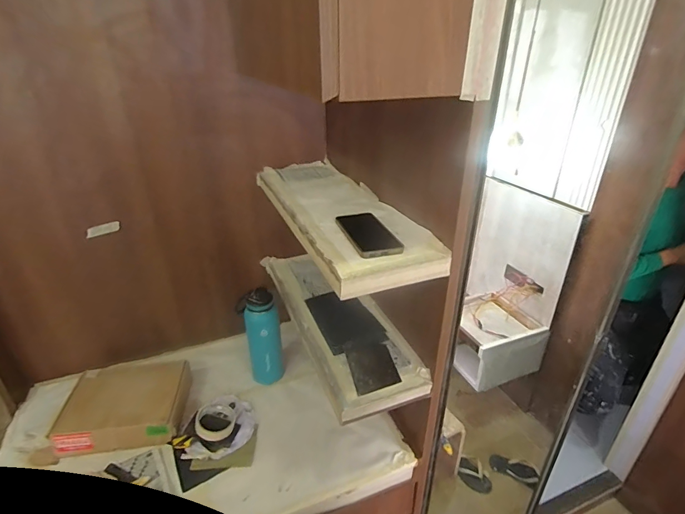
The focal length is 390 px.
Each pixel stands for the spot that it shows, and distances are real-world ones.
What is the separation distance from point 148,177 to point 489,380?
62.02 inches

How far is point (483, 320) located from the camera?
5.953 feet

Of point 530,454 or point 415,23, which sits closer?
point 415,23

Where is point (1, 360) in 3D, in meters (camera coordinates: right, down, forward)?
(-0.908, 0.275, 1.036)

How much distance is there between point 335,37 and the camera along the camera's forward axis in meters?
0.436

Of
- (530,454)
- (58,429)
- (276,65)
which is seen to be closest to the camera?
(276,65)

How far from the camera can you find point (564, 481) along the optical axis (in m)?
1.604

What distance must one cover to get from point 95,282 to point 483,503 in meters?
1.676

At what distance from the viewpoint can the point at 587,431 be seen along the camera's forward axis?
1.761m

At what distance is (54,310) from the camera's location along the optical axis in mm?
1058

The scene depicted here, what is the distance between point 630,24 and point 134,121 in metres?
1.555

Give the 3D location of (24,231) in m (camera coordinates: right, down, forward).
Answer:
(-0.734, -0.060, 0.898)

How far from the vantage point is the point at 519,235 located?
1.827 m

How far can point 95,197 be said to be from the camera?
37.24 inches

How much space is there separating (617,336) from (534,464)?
2.135 ft

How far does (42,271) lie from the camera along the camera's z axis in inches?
38.48

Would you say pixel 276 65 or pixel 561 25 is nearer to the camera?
pixel 276 65

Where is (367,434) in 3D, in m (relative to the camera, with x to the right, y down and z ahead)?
(0.061, 0.427, 0.937)

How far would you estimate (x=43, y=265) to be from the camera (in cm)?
96.9

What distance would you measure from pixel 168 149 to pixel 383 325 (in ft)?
2.276

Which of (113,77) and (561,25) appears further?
(561,25)

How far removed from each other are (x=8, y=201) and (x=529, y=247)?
184.3 centimetres

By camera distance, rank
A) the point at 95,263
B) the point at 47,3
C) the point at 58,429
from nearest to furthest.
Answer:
1. the point at 47,3
2. the point at 58,429
3. the point at 95,263
